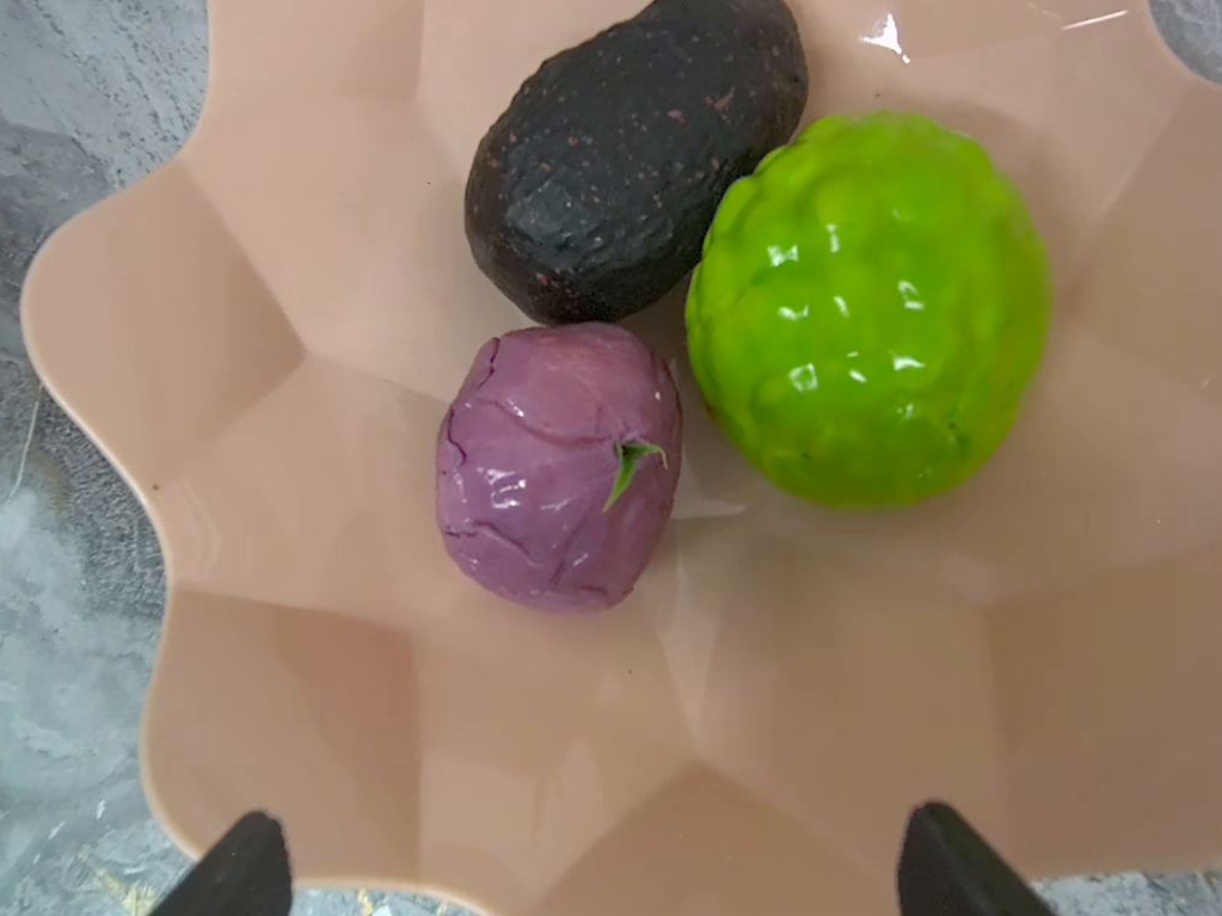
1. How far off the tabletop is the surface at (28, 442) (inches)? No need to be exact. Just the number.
0
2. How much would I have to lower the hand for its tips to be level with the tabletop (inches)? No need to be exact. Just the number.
4
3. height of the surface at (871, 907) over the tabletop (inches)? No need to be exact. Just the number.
2
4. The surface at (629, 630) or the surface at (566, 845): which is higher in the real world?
surface at (566, 845)
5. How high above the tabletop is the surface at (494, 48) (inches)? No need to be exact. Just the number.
1
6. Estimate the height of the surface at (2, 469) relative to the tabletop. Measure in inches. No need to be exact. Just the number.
0
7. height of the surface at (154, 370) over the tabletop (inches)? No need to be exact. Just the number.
2
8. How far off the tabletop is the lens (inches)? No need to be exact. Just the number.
8
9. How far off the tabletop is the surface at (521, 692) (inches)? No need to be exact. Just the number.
1
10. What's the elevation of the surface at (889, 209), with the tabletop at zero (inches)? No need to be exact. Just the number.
3
